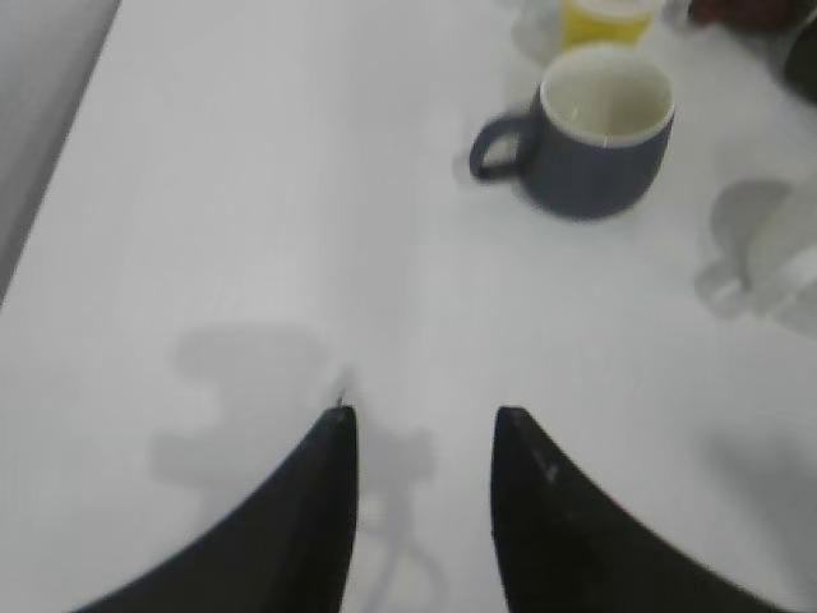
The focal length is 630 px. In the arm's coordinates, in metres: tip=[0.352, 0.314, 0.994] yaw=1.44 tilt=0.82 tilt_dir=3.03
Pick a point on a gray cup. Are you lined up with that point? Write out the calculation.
Gray cup: pixel (580, 179)
Going straight down, the gripper lands at: (423, 543)
Offset right in the image ≈ 0.092 m
Offset up in the image ≈ 0.196 m
Image right, in the arm's axes = (cos(yaw), sin(yaw)) = (cos(1.44), sin(1.44)) = (0.130, 0.991)
Image up, in the arm's axes = (-sin(yaw), cos(yaw)) = (-0.991, 0.130)
Move = offset right × image right + offset up × image up = 0.092 × (0.130, 0.991) + 0.196 × (-0.991, 0.130) = (-0.182, 0.117) m
New position = tip + move = (0.352, 0.314) + (-0.182, 0.117) = (0.170, 0.431) m
Distance to move = √((-0.182)² + 0.117²) = 0.216 m
Lined up (within 0.02 m)? 0.216 ≥ 0.02, so no
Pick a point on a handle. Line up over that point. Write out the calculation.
Handle: pixel (517, 124)
Going straight down, the gripper lands at: (423, 543)
Offset right in the image ≈ 0.057 m
Offset up in the image ≈ 0.228 m
Image right, in the arm's axes = (cos(yaw), sin(yaw)) = (cos(1.44), sin(1.44)) = (0.130, 0.991)
Image up, in the arm's axes = (-sin(yaw), cos(yaw)) = (-0.991, 0.130)
Move = offset right × image right + offset up × image up = 0.057 × (0.130, 0.991) + 0.228 × (-0.991, 0.130) = (-0.219, 0.086) m
New position = tip + move = (0.352, 0.314) + (-0.219, 0.086) = (0.133, 0.400) m
Distance to move = √((-0.219)² + 0.086²) = 0.235 m
Lined up to begin with (within 0.02 m)? 0.235 ≥ 0.02, so no
